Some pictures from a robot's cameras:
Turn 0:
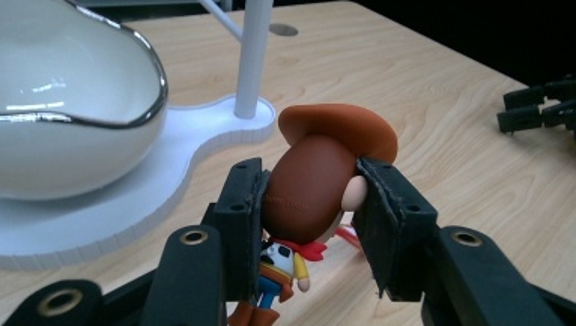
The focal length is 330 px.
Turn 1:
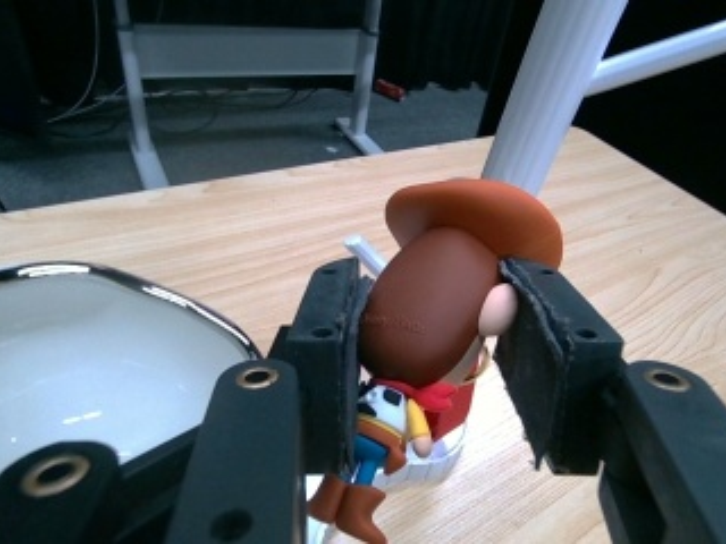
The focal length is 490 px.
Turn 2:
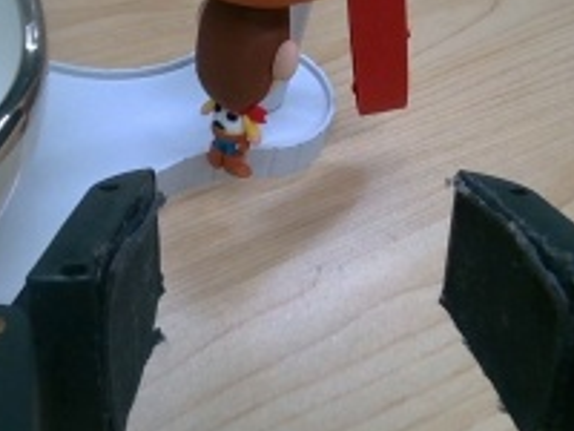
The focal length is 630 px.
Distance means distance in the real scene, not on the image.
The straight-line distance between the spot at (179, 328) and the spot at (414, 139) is 122 millimetres.
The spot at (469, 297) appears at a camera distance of 101 millimetres.
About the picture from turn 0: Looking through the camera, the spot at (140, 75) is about 237 millimetres away.
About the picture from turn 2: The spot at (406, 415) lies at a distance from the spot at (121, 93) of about 138 millimetres.
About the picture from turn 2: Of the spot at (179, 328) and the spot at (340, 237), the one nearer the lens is the spot at (179, 328).
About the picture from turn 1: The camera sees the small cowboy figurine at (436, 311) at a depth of 92 millimetres.
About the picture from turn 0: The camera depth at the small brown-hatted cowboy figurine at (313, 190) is 93 millimetres.
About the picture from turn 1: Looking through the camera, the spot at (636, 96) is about 908 millimetres away.
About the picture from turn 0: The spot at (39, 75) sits 223 millimetres from the camera.
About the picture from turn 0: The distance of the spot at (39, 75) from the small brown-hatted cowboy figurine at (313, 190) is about 234 millimetres.
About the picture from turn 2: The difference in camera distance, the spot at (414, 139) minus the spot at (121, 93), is 34 millimetres.
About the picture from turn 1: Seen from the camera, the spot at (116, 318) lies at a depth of 190 millimetres.
